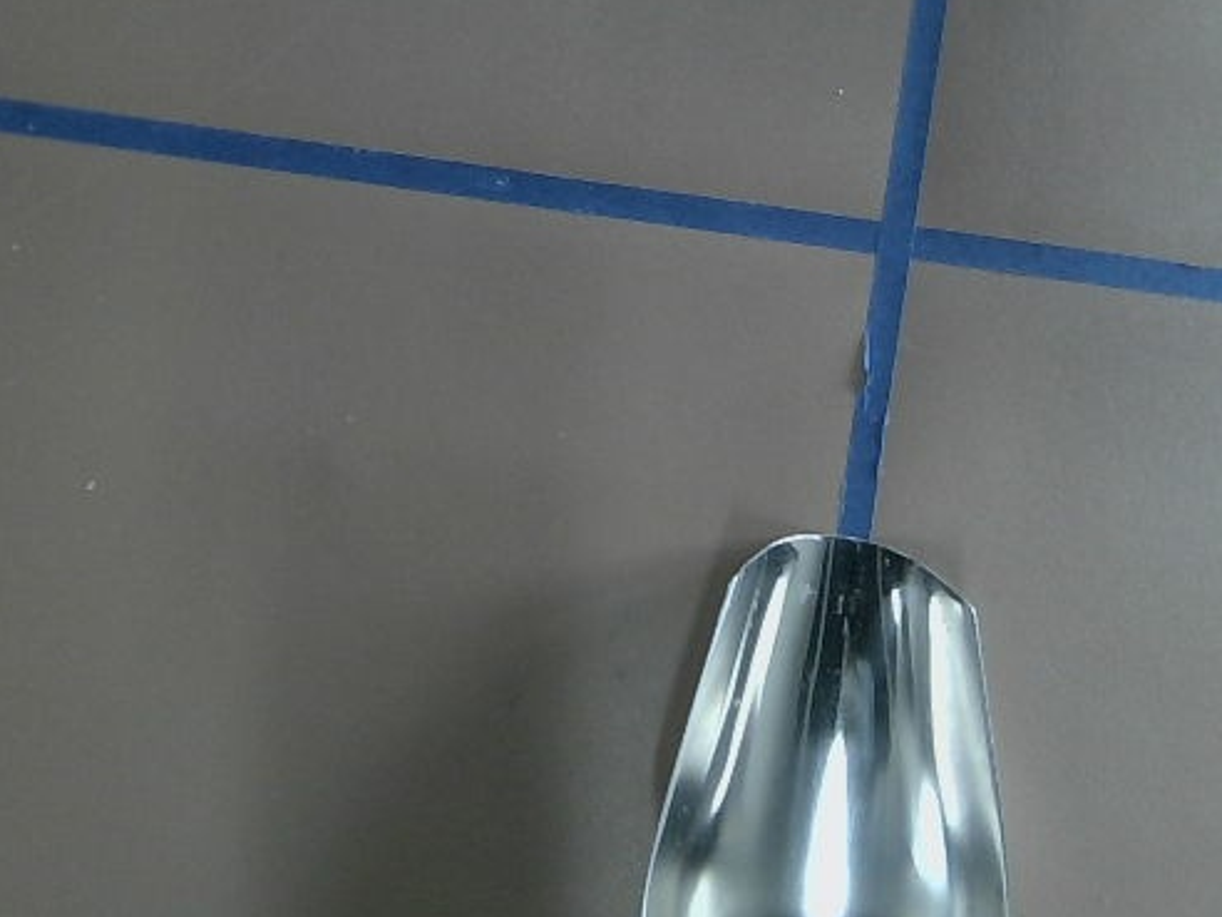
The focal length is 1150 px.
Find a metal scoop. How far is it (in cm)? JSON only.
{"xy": [828, 841], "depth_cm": 31.2}
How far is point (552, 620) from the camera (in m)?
0.338
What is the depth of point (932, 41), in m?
0.340
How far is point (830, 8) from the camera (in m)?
0.339
